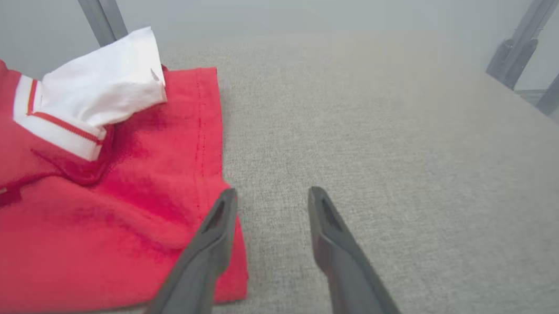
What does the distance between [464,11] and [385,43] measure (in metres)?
0.470

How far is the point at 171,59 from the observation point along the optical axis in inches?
11.22

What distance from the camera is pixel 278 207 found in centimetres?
14.5

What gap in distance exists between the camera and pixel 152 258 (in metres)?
0.122

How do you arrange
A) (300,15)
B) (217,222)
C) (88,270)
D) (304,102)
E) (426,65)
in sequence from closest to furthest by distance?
(217,222)
(88,270)
(304,102)
(426,65)
(300,15)

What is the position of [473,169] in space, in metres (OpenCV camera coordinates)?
(0.122, 0.008, 0.167)

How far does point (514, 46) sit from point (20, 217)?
3.281 ft

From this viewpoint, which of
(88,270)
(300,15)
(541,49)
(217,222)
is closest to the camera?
(217,222)

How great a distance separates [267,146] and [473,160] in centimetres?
13.5

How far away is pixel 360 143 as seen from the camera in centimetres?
18.3

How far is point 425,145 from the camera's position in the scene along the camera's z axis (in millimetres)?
183

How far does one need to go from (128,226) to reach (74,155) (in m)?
0.050

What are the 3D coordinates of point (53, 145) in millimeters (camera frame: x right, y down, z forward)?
(-119, -6, 130)

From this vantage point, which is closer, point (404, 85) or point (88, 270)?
point (88, 270)

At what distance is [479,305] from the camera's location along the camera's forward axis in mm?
113

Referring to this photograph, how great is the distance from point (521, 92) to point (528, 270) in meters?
0.911

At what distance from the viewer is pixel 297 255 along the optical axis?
12.7 centimetres

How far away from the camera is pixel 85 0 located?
515 millimetres

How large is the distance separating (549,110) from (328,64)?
0.728 meters

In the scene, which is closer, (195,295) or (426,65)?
(195,295)

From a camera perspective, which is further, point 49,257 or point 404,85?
point 404,85

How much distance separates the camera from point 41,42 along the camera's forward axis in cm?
55.4

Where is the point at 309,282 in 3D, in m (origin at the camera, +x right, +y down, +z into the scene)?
(0.013, 0.057, 0.119)
